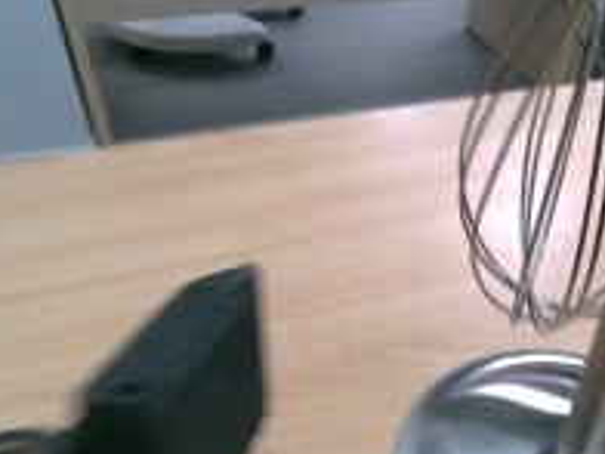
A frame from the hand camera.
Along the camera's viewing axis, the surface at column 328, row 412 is 12.0 inches out.
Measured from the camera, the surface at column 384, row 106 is 68.5 inches away.
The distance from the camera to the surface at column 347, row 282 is 14.7 inches.
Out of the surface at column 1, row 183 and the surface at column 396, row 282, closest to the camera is the surface at column 396, row 282.
